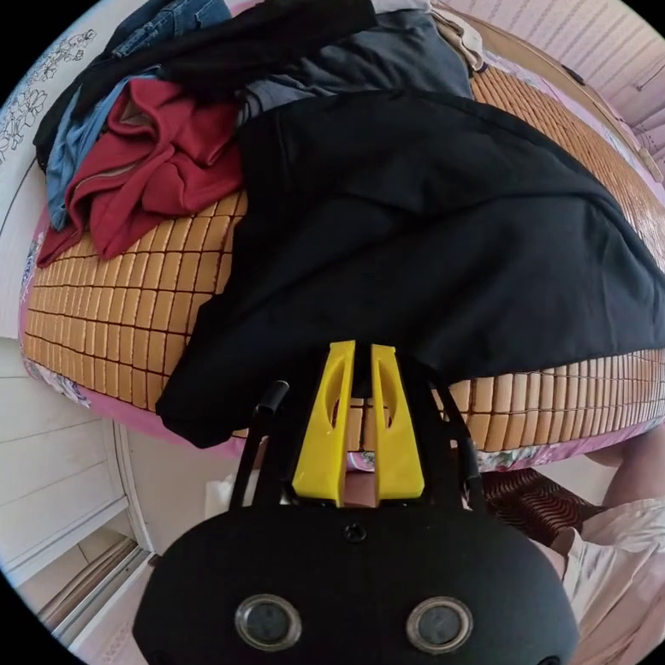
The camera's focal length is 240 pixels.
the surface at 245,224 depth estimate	21.4 centimetres
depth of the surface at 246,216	22.3 centimetres
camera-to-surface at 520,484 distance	42.8 centimetres
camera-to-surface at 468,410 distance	20.1 centimetres
